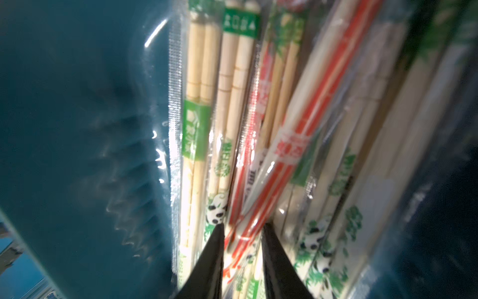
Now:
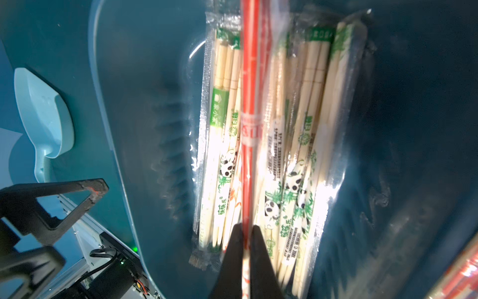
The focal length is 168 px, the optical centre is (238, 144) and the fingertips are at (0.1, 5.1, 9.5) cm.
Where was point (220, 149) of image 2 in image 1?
[203, 190]
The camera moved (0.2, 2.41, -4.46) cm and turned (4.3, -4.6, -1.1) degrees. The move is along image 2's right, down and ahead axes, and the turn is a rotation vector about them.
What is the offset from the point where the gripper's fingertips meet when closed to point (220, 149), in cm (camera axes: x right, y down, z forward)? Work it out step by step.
In image 1: (203, 190)
Lens distortion: small
Corrected for the turn = (203, 190) rotated by (-4.3, 4.6, 1.1) degrees = (215, 203)
Disparity in y = 203 - 149 = 54 px
Pixels from centre = 203 - 144 = 59 px
Depth = (focal length × move down - pixels from centre × move ahead) / disparity = (168 × 2.41 - 59 × (-4.46)) / 54 = (404.88 - (-263.14)) / 54 = 668.02 / 54 = 12.4 cm
Right of the camera = (x - centre x) × depth / focal length = (220 - 238) × 12.4 / 168 = -1.3 cm
Down from the camera = (y - centre y) × depth / focal length = (149 - 144) × 12.4 / 168 = 0.4 cm
From the fingertips = (right, down, depth) - fingertips = (-1.3, 0.4, 12.4) - (0.1, 5.1, 9.5) = (-1.4, -4.7, 2.9) cm
Is that point where the fingertips would close? no
